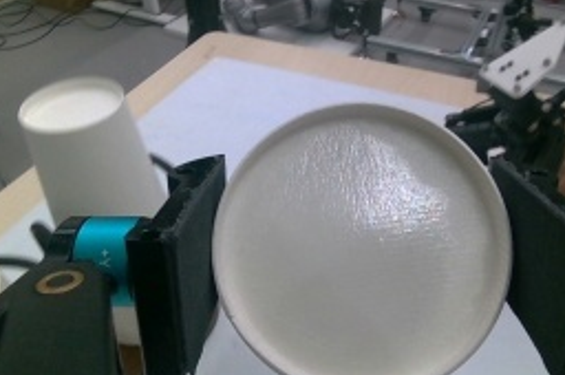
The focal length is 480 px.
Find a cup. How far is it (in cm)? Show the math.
Pixel: (98, 173)
Opposite edges: (38, 171), (140, 136)
Apparent size = sqrt((140 - 38)^2 + (171 - 136)^2) = 108 px
Physical size: about 5.6 cm
Depth = focal length * physical size / apparent size = 480 * 5.6 / 108 = 24.9 cm
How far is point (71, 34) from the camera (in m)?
2.219
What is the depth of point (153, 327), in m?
0.077
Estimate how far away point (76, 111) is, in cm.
24.6
